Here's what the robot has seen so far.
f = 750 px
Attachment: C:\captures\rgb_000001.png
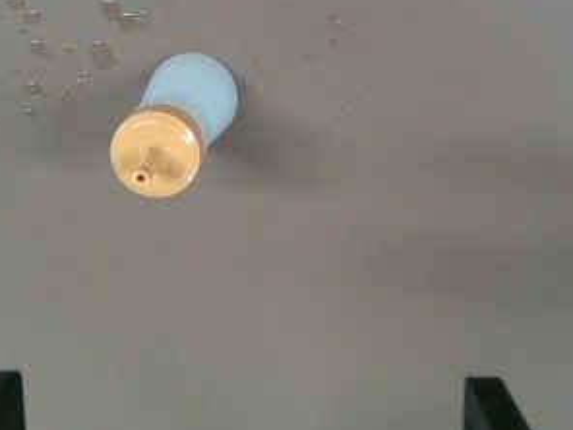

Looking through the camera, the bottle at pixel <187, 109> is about 46cm away.
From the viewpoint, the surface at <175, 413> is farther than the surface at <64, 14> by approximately 13cm.
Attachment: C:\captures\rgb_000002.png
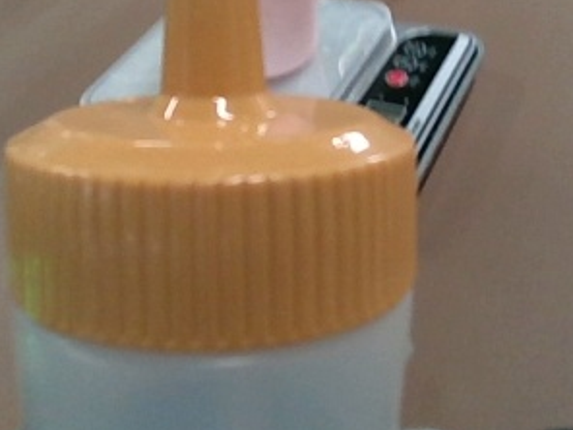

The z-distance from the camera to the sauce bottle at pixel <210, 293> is 7cm.
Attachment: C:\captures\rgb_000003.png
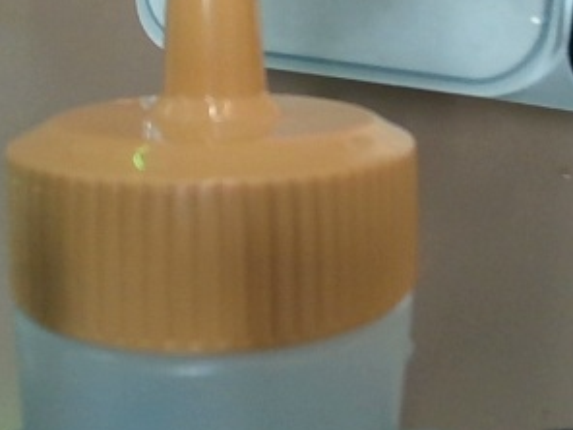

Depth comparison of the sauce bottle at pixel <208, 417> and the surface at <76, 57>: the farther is the surface at <76, 57>.
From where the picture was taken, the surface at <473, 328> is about 28cm away.
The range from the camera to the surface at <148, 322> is 8cm.
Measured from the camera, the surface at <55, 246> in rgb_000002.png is 8cm away.
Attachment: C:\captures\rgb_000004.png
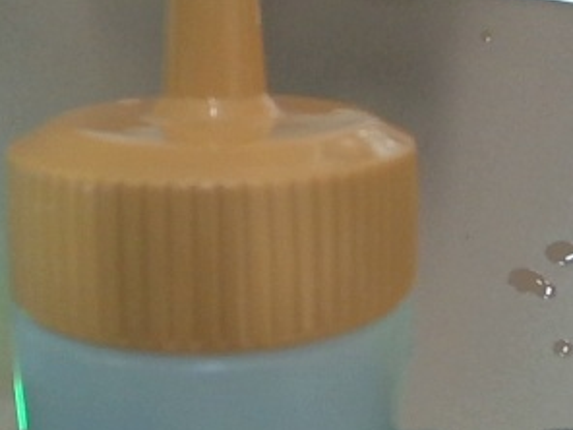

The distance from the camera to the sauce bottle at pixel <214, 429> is 8cm.
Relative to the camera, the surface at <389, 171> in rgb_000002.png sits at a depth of 8cm.
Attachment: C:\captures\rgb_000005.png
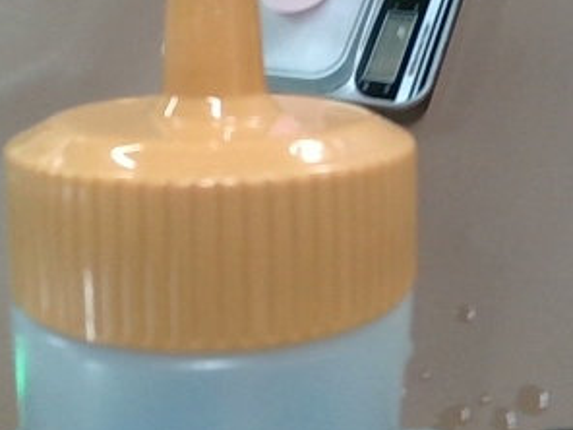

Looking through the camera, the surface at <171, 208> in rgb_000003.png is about 7cm away.
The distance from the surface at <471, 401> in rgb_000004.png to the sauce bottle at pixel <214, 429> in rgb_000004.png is 30cm.
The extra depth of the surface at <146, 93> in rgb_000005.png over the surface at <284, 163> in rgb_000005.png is 49cm.
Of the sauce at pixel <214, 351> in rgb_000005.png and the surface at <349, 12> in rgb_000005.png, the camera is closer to the sauce at pixel <214, 351> in rgb_000005.png.
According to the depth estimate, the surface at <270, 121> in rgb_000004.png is 23cm from the camera.
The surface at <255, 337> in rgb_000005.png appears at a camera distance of 8cm.
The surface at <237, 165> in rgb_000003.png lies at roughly 8cm from the camera.
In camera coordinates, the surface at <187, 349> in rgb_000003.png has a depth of 8cm.
